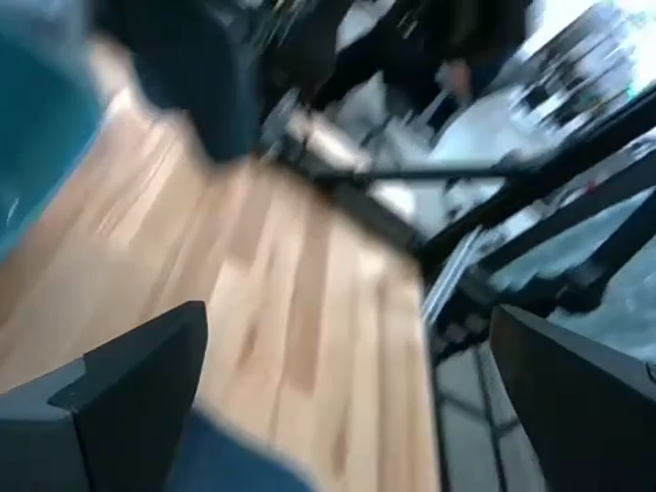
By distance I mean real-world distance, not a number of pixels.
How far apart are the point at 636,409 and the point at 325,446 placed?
1.287 ft

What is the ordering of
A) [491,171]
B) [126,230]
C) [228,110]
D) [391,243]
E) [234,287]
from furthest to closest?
[391,243]
[491,171]
[234,287]
[126,230]
[228,110]

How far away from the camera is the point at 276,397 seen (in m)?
0.412

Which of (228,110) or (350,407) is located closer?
(228,110)

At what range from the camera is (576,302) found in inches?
30.64

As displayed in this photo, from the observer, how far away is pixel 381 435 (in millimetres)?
476

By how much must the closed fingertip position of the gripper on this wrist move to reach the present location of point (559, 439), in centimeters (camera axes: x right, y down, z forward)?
(3.6, 1.6, -2.6)

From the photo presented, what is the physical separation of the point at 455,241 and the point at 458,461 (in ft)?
5.437

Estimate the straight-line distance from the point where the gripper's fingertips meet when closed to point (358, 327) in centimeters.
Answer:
44.8

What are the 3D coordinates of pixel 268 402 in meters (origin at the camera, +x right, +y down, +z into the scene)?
(-0.055, 0.143, 0.402)

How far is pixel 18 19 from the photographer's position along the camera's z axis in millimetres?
377

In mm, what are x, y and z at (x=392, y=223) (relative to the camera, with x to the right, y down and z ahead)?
(106, -37, 728)

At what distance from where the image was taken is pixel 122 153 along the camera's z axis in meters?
0.443

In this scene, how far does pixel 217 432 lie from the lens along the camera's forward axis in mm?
345

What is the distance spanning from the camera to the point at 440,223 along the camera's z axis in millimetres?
743

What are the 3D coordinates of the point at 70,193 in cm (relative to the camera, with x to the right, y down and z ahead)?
(-22.5, -4.6, 38.0)

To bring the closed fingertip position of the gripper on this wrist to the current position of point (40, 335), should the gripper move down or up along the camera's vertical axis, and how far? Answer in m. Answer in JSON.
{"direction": "down", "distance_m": 0.043}

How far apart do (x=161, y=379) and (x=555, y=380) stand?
0.074 meters

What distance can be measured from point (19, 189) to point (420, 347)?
1.636ft

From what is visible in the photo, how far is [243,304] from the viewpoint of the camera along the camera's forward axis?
0.445 m

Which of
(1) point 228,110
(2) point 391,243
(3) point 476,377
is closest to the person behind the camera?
(1) point 228,110

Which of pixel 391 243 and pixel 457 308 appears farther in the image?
pixel 457 308

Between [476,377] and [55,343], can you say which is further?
[476,377]

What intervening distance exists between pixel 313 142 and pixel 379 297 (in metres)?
0.260

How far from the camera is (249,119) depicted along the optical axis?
0.137 m

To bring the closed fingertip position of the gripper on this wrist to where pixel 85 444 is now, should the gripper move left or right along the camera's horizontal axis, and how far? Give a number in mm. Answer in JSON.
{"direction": "left", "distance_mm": 40}

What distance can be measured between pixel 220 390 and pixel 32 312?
15.7 centimetres
